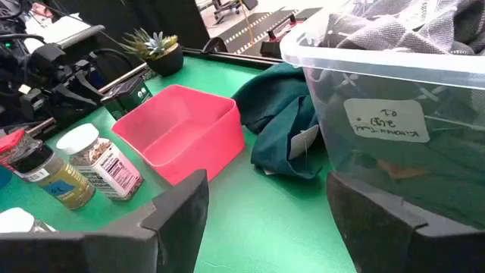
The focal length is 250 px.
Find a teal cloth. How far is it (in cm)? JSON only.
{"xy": [273, 99], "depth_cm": 30.4}
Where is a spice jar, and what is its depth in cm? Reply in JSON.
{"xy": [98, 159], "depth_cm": 30.1}
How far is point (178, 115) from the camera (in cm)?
44.8
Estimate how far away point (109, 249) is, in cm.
4.2
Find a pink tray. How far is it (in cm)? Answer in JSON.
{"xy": [180, 130], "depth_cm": 42.5}
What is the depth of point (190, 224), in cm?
8.2
